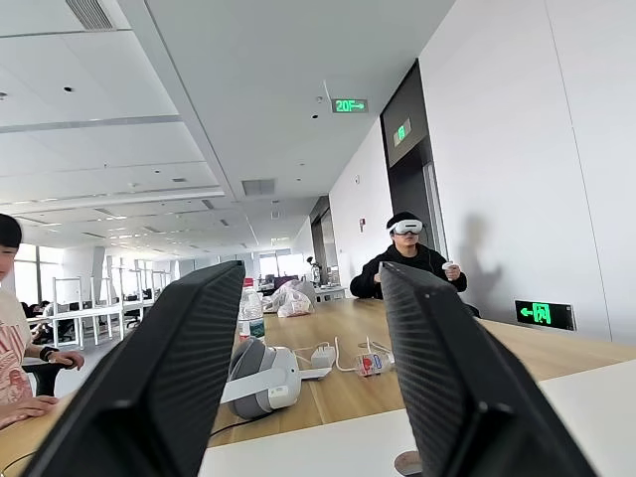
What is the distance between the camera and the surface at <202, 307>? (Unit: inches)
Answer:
2.8 inches
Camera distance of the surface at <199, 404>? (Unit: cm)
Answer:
6.7 centimetres
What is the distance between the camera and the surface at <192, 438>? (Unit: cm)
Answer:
6.4 centimetres
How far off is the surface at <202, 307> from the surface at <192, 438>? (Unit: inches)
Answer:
1.1 inches
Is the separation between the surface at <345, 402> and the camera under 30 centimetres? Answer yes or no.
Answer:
no
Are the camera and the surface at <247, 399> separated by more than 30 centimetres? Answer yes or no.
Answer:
yes
